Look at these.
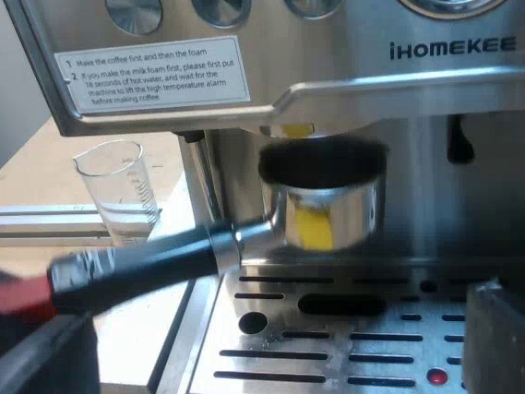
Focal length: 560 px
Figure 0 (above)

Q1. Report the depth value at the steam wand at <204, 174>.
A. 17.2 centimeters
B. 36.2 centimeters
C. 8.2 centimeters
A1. B

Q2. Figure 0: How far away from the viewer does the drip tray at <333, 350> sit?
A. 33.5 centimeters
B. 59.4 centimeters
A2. A

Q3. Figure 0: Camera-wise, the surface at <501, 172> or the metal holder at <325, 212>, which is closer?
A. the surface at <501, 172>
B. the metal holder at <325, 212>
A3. B

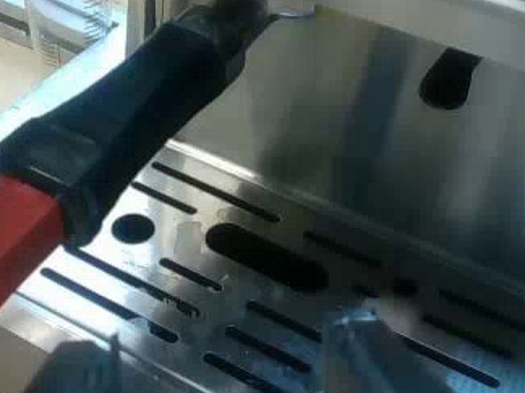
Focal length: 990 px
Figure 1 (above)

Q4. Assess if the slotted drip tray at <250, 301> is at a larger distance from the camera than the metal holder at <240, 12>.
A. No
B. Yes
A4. B

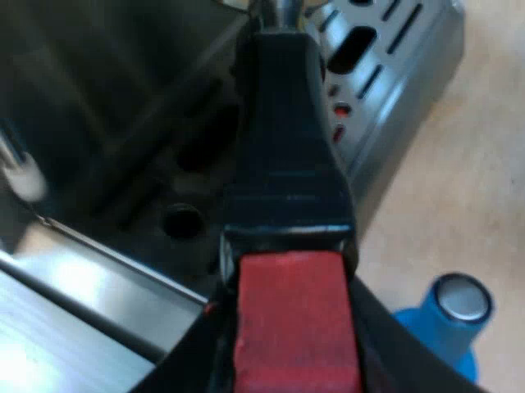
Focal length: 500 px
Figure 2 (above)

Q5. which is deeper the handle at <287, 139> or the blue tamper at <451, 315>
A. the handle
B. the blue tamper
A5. B

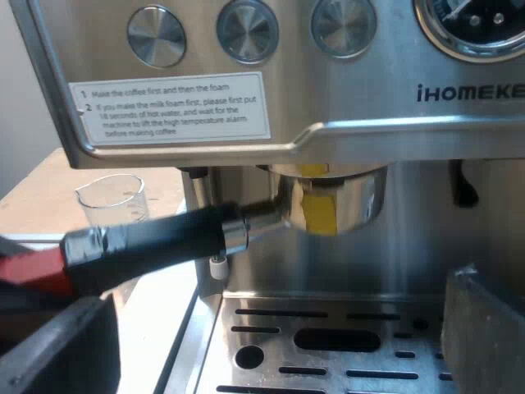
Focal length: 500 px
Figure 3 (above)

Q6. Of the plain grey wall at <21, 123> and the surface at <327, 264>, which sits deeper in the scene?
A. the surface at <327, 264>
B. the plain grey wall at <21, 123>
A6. B

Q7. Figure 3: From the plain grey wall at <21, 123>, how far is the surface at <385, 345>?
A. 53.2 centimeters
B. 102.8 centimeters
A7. B

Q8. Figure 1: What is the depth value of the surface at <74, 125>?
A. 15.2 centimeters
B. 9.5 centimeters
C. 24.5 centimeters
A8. C

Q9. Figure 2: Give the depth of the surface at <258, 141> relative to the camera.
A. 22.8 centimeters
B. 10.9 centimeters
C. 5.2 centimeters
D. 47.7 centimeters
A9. B

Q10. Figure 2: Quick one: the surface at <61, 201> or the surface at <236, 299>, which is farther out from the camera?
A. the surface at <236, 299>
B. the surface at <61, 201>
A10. B

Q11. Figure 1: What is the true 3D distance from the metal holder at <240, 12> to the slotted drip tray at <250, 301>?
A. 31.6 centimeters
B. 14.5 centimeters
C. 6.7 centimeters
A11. B

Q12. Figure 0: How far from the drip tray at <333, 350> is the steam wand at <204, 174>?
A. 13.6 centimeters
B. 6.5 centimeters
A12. A

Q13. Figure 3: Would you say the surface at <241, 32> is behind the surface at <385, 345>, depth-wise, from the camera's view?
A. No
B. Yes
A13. A

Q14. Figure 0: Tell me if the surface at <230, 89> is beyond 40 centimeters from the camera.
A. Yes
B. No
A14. B

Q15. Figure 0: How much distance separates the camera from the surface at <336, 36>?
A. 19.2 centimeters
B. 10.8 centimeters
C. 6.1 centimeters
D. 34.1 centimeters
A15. A

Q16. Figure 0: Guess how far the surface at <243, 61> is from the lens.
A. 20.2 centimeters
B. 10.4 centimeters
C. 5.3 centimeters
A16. A

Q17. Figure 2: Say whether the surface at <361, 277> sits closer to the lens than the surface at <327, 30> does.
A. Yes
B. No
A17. A

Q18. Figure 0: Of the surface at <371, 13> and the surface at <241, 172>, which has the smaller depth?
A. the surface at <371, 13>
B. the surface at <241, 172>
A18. A

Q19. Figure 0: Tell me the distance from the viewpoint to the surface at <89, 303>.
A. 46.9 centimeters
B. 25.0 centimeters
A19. B

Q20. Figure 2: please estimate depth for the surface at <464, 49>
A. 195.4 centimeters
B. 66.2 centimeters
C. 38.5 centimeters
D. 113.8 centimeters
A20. C

